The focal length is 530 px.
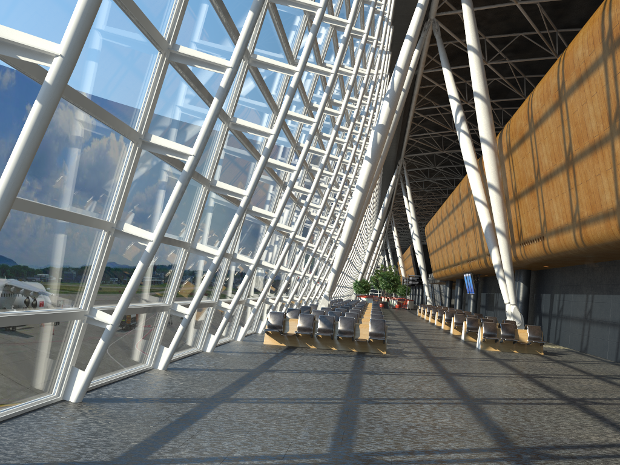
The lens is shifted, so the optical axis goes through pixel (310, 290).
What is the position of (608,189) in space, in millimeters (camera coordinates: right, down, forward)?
(6803, -2305, 12153)

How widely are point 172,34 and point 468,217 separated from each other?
24.2 metres

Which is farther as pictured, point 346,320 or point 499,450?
point 346,320

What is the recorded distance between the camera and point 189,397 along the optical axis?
7205 mm

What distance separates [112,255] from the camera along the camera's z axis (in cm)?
682

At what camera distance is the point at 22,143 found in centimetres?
368

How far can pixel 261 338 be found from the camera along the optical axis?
1576 centimetres

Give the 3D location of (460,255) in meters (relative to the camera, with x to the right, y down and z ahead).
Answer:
(9.33, -2.15, 33.11)

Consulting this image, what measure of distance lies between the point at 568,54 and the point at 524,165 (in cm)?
503

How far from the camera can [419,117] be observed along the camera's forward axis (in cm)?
4606

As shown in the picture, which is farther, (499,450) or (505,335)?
(505,335)

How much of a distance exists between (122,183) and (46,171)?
1.42 metres

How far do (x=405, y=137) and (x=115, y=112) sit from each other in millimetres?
41011

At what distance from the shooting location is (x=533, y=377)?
37.2 ft

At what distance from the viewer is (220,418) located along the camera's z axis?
20.4 feet

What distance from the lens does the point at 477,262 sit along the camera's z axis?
28322mm

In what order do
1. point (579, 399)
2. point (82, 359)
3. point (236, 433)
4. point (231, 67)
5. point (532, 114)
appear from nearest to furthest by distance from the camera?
point (236, 433) → point (231, 67) → point (82, 359) → point (579, 399) → point (532, 114)

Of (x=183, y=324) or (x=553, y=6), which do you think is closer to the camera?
(x=183, y=324)

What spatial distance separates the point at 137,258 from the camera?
24.7 ft

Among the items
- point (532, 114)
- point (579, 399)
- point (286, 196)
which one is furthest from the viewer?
point (532, 114)

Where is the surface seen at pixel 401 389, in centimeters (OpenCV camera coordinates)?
(152, 165, 892)

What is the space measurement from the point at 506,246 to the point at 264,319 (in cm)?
968

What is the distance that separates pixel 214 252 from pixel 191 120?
228 centimetres
